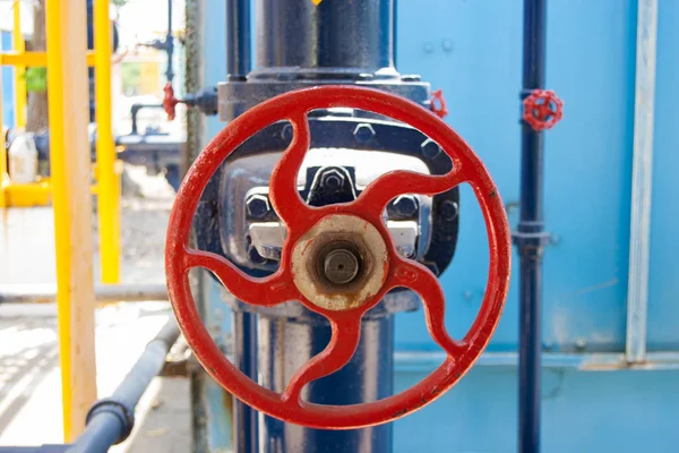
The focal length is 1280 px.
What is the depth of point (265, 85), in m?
1.583
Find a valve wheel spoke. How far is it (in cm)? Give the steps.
Location: (290, 177)
Opposite edges: (289, 231), (297, 112)
Apparent size = √((297 - 289)² + (231 - 112)²) = 119 px
Actual size ≈ 12.7 cm
Depth = focal length · actual size / apparent size = 1280 · 12.7 / 119 = 136.6 cm
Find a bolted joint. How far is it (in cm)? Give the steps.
Location: (117, 413)
Opposite edges: (94, 403), (132, 427)
Apparent size = √((132 - 94)² + (427 - 403)²) = 45 px
Actual size ≈ 6.6 cm
Depth = focal length · actual size / apparent size = 1280 · 6.6 / 45 = 187.7 cm
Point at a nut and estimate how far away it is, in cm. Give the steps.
Location: (343, 238)
Opposite edges: (299, 290), (380, 234)
Apparent size = √((380 - 299)² + (290 - 234)²) = 98 px
Actual size ≈ 10.5 cm
Depth = focal length · actual size / apparent size = 1280 · 10.5 / 98 = 137.1 cm
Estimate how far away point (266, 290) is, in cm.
136.8
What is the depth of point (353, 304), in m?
1.371
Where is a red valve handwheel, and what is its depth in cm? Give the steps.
Location: (308, 232)
Opposite edges: (325, 86), (349, 426)
Apparent size = √((349 - 325)² + (426 - 86)²) = 341 px
Actual size ≈ 36.3 cm
Depth = focal length · actual size / apparent size = 1280 · 36.3 / 341 = 136.3 cm
